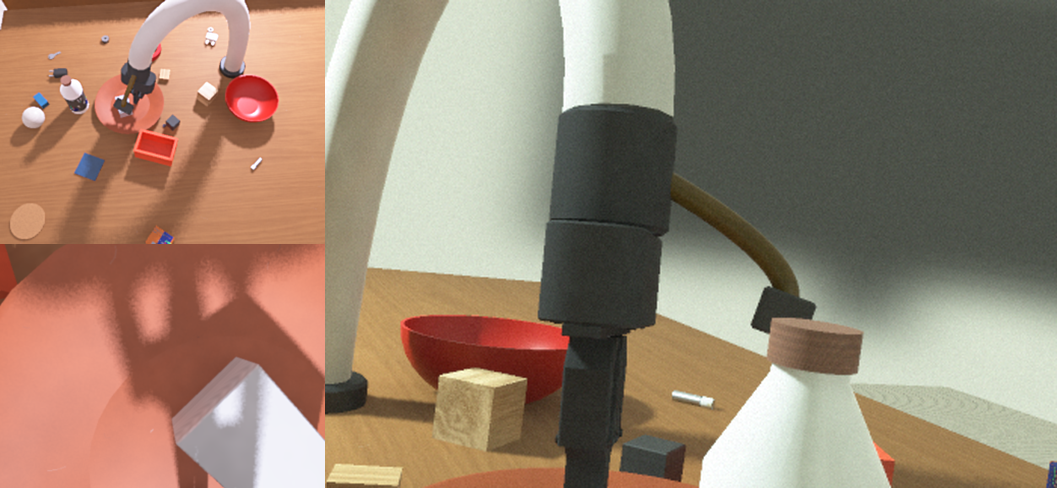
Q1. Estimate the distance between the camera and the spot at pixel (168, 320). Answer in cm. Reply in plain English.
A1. Close to 12.2 centimeters.

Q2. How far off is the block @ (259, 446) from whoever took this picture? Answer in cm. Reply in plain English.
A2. Looks like 10.1 centimeters.

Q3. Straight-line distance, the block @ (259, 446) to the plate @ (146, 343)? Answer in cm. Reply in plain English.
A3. Looks like 6.4 centimeters.

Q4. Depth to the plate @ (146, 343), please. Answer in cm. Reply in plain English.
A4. 12.4 centimeters from the camera.

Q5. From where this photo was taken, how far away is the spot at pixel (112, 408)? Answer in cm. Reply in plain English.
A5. Looks like 13.0 centimeters.

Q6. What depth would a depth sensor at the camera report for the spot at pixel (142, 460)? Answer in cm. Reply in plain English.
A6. 13.3 centimeters from the camera.

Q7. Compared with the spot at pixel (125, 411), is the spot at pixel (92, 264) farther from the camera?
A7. nope

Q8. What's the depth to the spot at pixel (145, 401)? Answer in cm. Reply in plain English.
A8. Looks like 13.0 centimeters.

